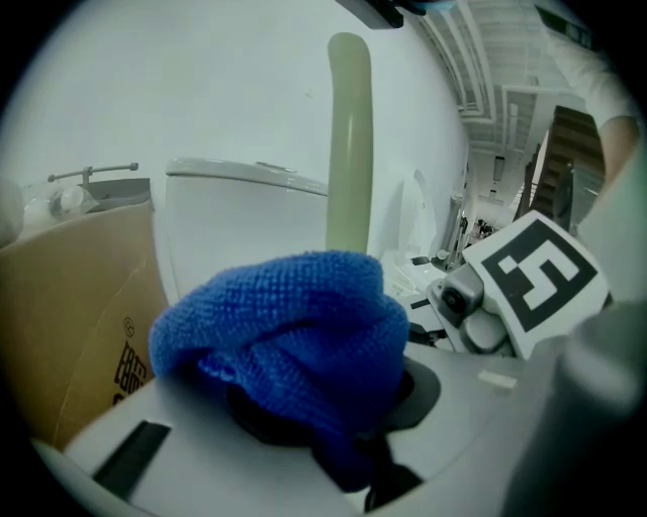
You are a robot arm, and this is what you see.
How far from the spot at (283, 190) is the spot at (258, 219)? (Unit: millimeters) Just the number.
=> 68
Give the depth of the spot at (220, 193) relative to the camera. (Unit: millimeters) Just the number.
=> 196
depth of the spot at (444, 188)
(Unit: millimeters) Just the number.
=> 1354
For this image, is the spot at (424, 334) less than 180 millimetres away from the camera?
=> Yes
